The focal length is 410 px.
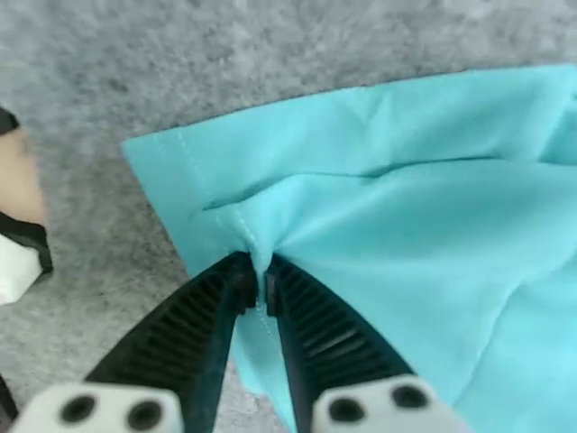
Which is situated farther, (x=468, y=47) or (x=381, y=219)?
(x=381, y=219)

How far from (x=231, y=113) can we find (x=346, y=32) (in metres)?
0.032

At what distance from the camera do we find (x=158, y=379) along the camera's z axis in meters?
0.084

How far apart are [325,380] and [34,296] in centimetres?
11.6

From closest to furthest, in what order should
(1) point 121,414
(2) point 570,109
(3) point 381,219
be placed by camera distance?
1. (1) point 121,414
2. (2) point 570,109
3. (3) point 381,219

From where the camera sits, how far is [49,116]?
10.5 centimetres

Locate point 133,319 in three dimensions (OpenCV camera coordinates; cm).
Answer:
(-5.4, 3.9, 15.0)

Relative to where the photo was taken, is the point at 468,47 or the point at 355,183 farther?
the point at 355,183

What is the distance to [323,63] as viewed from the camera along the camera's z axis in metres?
0.089

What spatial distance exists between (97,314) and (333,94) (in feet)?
0.381

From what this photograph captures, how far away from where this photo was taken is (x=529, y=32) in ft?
0.263

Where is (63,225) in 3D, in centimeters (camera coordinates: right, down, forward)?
(-6.7, 0.4, 12.6)

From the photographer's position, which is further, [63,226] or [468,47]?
[63,226]

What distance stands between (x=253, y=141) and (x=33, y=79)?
55mm

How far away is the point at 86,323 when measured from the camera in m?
0.154

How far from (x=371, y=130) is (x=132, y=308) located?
0.104 m

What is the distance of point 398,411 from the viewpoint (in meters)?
0.073

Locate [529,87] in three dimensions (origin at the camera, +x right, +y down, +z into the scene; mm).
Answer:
(53, -27, 89)

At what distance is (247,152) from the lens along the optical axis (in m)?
0.102

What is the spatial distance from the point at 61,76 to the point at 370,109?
0.240 ft

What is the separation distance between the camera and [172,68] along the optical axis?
93 mm

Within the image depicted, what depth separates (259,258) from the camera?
0.121m

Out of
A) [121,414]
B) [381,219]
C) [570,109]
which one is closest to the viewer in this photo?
[121,414]
